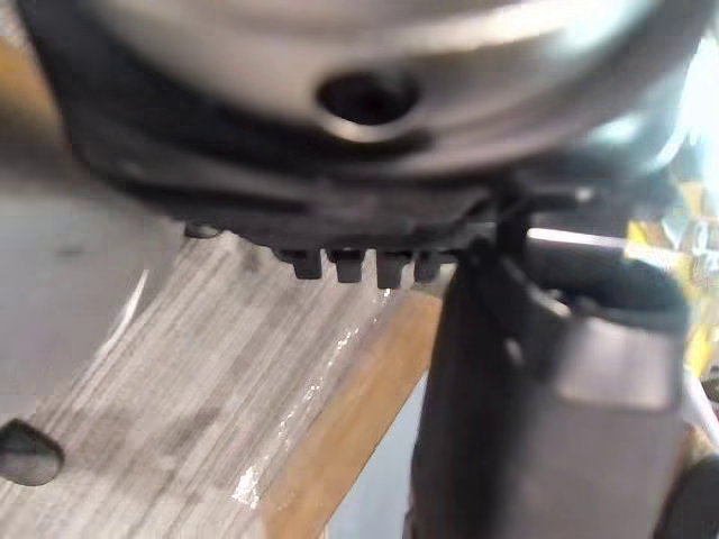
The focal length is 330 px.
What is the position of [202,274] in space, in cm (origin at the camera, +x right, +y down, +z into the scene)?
(-31.1, -2.1, 60.4)

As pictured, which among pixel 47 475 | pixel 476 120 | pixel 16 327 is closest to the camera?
pixel 476 120

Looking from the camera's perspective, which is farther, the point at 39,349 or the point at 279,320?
the point at 279,320

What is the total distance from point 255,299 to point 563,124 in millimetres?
670

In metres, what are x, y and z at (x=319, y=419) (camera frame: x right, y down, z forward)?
(-0.114, 0.270, 0.680)

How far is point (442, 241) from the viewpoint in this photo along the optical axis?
0.237 ft

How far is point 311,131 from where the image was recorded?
0.151 ft

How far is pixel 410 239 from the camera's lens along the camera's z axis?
73mm

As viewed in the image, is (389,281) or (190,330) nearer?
(389,281)

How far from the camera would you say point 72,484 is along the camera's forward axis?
0.570 m

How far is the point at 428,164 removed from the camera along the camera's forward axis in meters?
0.049

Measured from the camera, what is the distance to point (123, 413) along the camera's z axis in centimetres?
58.8

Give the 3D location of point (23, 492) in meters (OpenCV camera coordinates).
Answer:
(-0.588, 0.344, 0.536)

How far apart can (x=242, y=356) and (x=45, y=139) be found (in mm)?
628

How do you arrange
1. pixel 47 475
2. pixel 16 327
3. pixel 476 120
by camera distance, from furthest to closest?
pixel 47 475
pixel 16 327
pixel 476 120

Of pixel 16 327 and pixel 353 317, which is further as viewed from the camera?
pixel 353 317

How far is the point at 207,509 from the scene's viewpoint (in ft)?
2.312

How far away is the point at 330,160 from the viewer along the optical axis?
4.9 cm

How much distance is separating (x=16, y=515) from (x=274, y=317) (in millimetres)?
537

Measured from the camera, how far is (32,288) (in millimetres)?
109

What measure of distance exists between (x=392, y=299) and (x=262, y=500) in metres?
0.501

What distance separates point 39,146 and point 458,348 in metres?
0.128

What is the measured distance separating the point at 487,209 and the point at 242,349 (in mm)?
689
